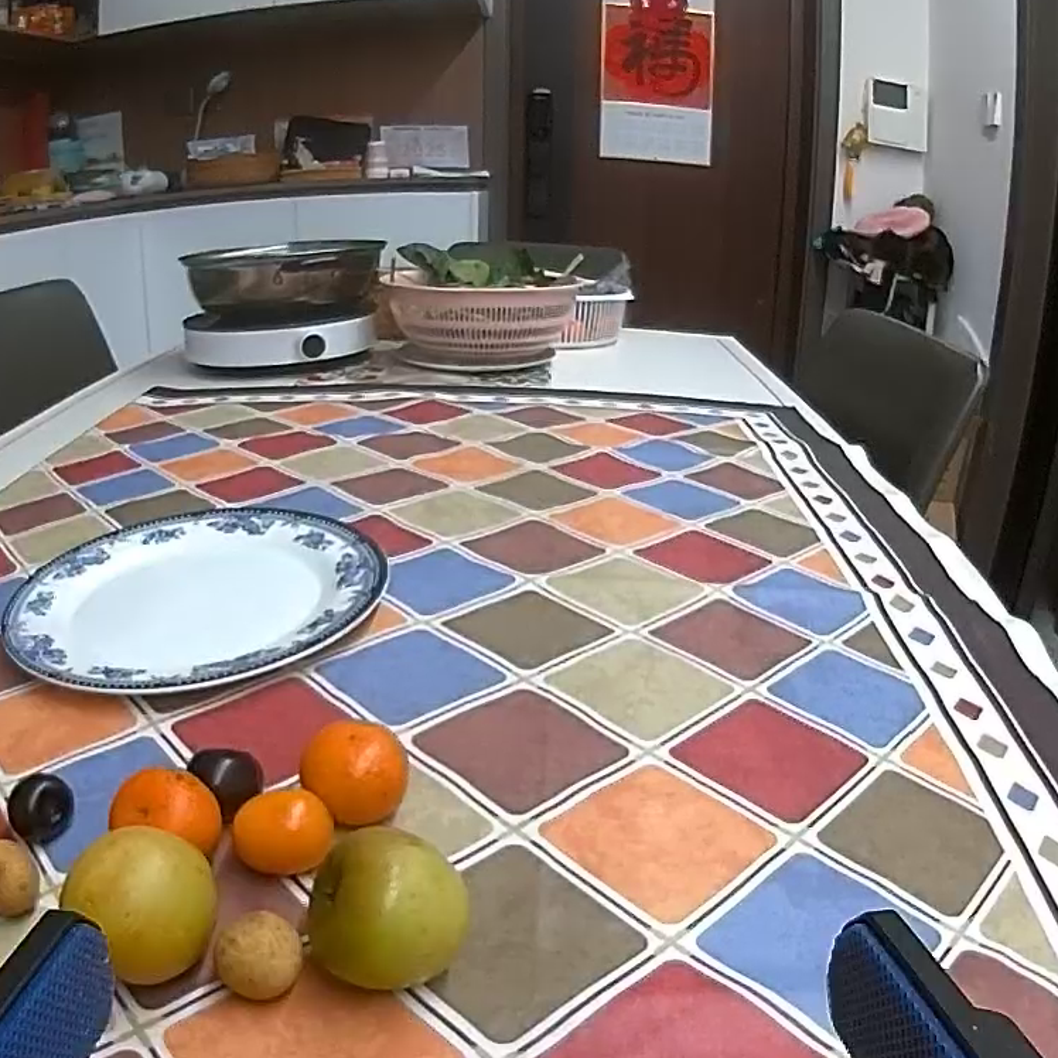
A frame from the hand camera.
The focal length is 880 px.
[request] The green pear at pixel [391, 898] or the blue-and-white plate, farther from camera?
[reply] The blue-and-white plate, I'd say.
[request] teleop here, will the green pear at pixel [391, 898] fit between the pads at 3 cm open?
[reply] No.
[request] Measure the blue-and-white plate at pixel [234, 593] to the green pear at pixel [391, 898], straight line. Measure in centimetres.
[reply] Somewhere around 29.0 cm.
